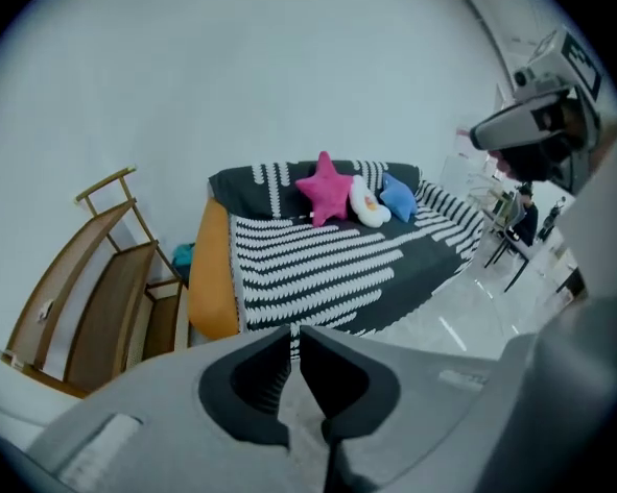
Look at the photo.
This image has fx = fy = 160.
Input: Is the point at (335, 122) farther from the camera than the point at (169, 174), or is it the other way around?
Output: I'd go with the point at (335, 122).
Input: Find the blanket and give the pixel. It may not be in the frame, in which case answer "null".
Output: (323, 265)
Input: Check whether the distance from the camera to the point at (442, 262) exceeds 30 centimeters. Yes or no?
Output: yes
